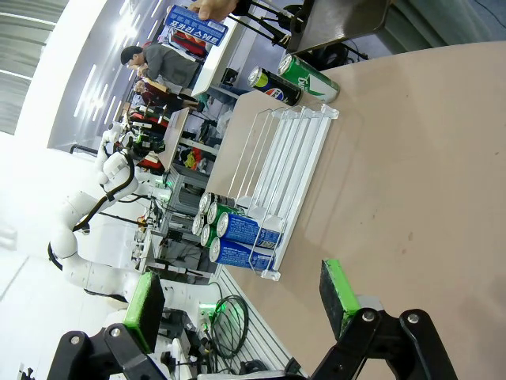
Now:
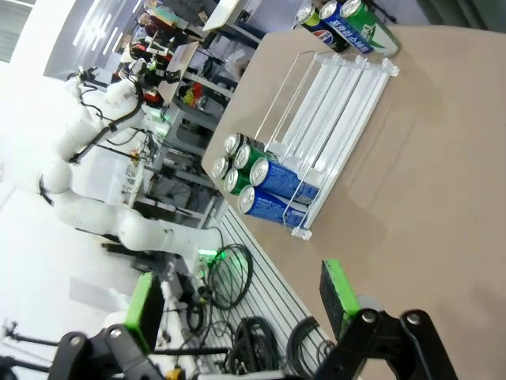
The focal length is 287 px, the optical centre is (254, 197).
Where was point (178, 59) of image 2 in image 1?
[173, 126]
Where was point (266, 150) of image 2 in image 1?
[236, 204]
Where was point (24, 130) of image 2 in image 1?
[34, 201]
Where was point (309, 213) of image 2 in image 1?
[275, 256]
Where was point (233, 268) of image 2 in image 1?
[232, 318]
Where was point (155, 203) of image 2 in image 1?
[165, 266]
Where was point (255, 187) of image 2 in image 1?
[220, 238]
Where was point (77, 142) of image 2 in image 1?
[78, 211]
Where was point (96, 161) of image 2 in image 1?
[104, 230]
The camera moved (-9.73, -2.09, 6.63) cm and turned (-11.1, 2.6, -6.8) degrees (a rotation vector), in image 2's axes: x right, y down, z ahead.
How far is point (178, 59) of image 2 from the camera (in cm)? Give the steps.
Same point in image 1: (173, 126)
Lens distortion: too large to triangulate
Depth by eye ≈ 252.1 cm
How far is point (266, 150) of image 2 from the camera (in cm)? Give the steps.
Same point in image 1: (236, 204)
Lens distortion: small
Without the rotation = (236, 204) rotated by (11.1, -2.6, 6.8) degrees = (225, 145)
Shift in x = 225 − 266 = -41 px
Pixels from centre = 225 − 254 = -29 px
Depth = (focal length × move right − pixels from centre × move ahead) ÷ shift = (287 × (-9.73) − (-29) × 6.63) ÷ (-41) = (-2792.51 − (-192.27)) ÷ (-41) = -2600.24 ÷ (-41) = 63.4 cm
